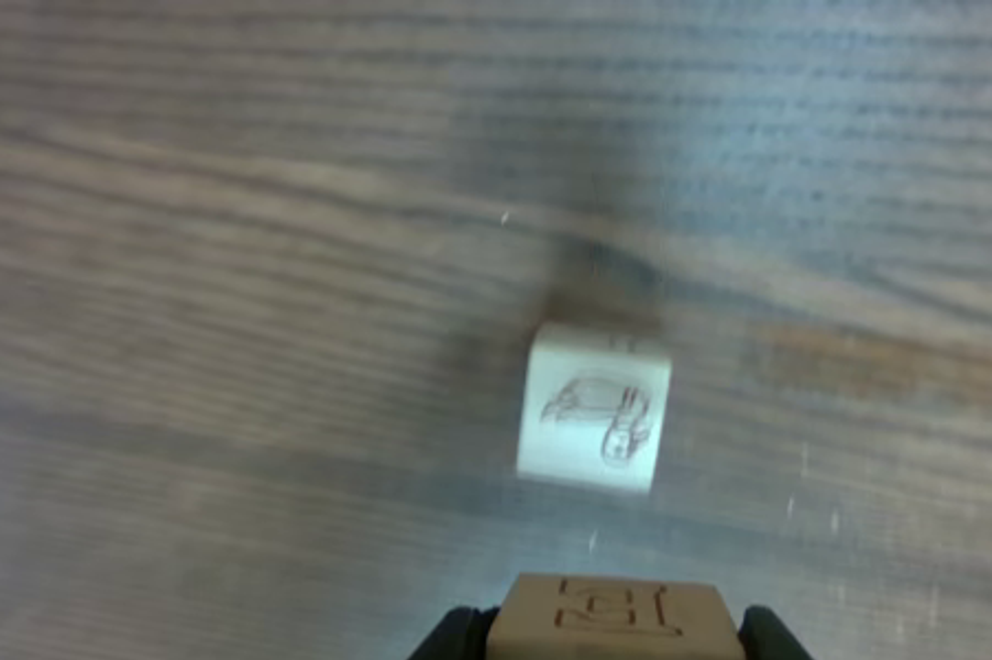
Which is the more distant of the white cube at (597,372) and the pale wooden cube at (616,658)?
the white cube
How far should the jaws open to grab the white cube at (597,372) (mm)?
around 30mm
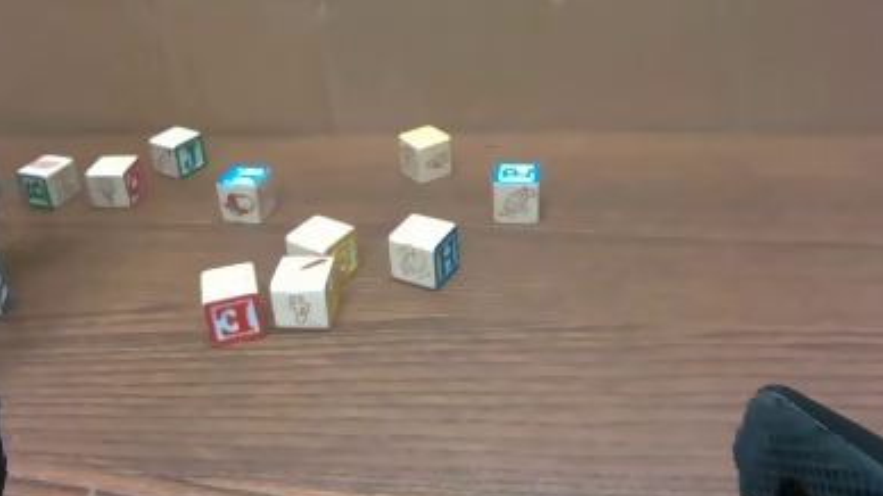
Which is the more distant of the hammer-print cube at (46,176) and the pale wooden cube at (426,235)?
the hammer-print cube
How far should the jaws open to grab the pale wooden cube at (426,235) (mm)?
around 41mm
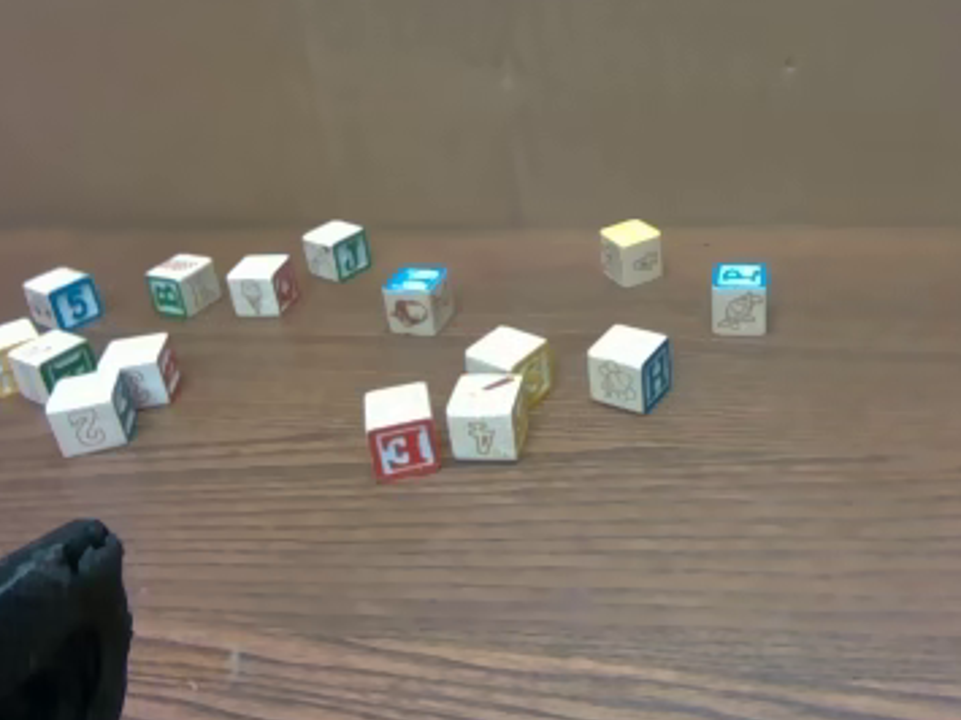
Which is the more distant of the hammer-print cube at (66,307) and the white cube at (632,350)?
the hammer-print cube
